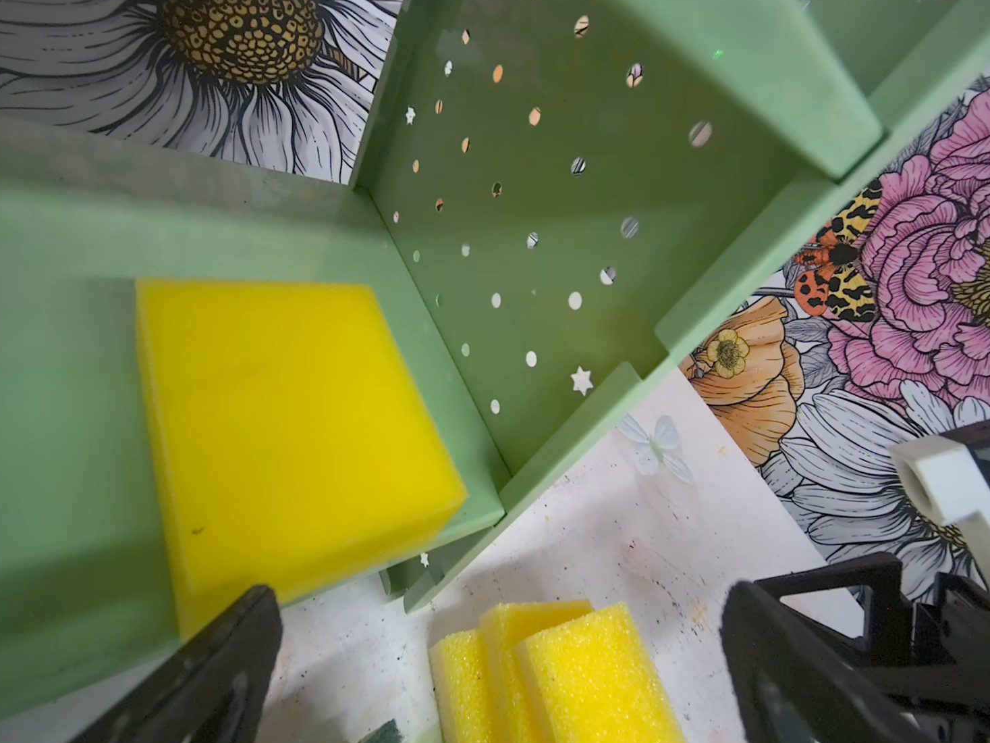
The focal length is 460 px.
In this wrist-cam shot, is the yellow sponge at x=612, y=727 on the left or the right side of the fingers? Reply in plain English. To center on the yellow sponge at x=612, y=727, the arm must translate right.
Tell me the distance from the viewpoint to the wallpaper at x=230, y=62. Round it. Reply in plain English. The wallpaper at x=230, y=62 lies at roughly 34cm from the camera.
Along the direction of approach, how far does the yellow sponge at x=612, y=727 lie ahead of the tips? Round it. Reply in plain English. The approach depth from the fingertips to the yellow sponge at x=612, y=727 is about 5cm.
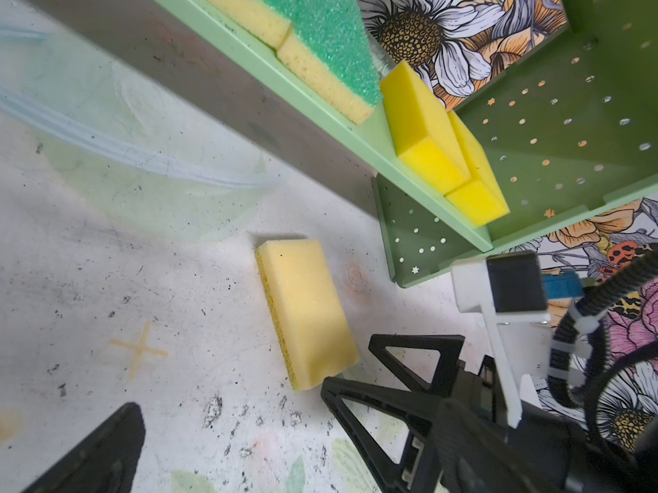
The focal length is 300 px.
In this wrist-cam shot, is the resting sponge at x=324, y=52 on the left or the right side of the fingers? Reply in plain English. To center on the resting sponge at x=324, y=52, the arm must translate right.
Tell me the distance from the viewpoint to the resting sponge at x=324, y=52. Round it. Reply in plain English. The resting sponge at x=324, y=52 lies at roughly 16cm from the camera.
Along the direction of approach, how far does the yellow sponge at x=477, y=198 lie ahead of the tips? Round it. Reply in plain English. The approach depth from the fingertips to the yellow sponge at x=477, y=198 is about 20cm.
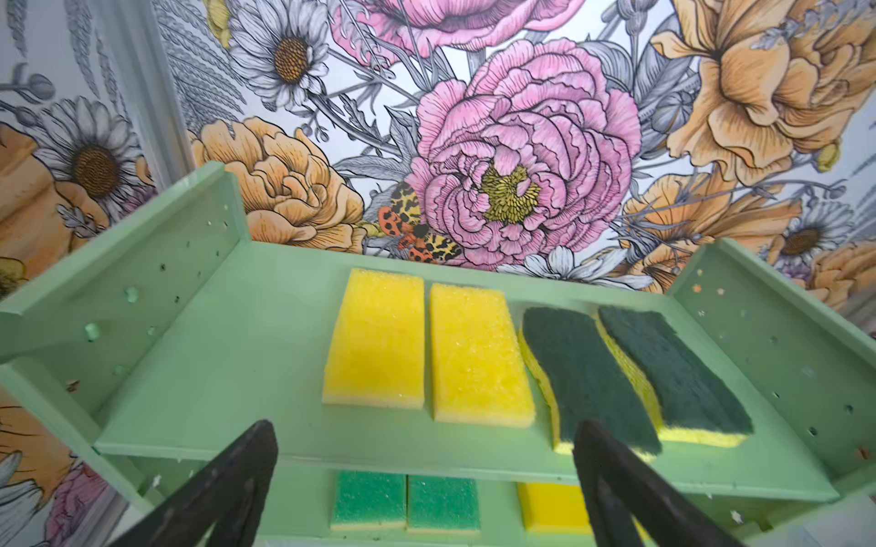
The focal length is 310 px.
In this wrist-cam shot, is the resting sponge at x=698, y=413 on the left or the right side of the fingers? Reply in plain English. To center on the resting sponge at x=698, y=413, the arm must translate right.
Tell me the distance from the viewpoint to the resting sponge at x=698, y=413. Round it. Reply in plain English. The resting sponge at x=698, y=413 lies at roughly 22cm from the camera.
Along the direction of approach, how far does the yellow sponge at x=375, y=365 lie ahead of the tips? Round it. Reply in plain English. The approach depth from the fingertips to the yellow sponge at x=375, y=365 is about 10cm.
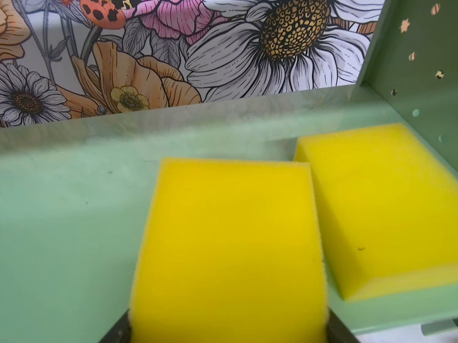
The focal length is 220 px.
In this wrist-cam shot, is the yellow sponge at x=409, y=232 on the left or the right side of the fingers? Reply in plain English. To center on the yellow sponge at x=409, y=232, the arm must translate right.
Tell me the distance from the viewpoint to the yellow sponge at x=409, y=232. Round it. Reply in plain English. The yellow sponge at x=409, y=232 lies at roughly 10cm from the camera.
